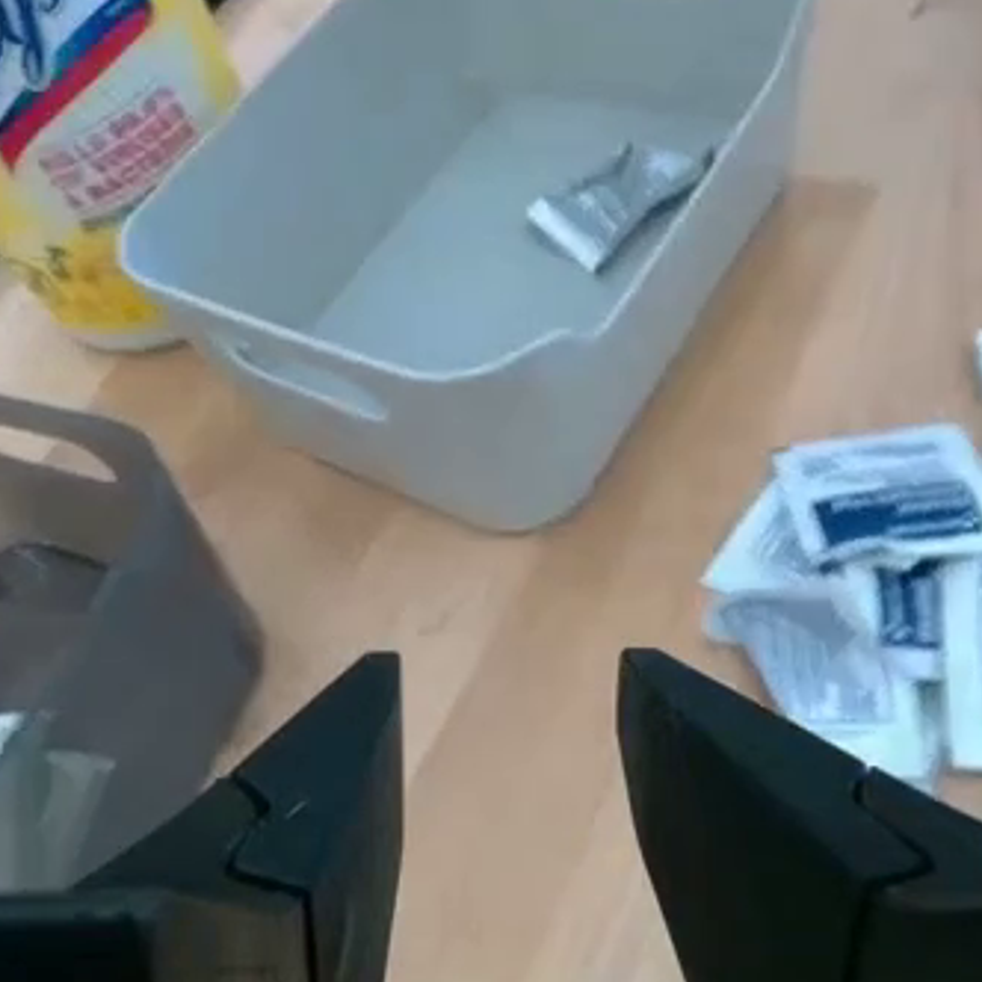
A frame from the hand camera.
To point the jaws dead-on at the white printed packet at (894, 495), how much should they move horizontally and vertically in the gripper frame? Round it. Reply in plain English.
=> The gripper should go 4 in right and 1 in down.
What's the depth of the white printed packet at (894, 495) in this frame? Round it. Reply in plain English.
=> Its depth is about 9 in.
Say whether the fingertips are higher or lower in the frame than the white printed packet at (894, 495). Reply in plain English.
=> The fingertips are lower in the frame.
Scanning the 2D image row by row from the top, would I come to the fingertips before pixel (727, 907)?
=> Yes.
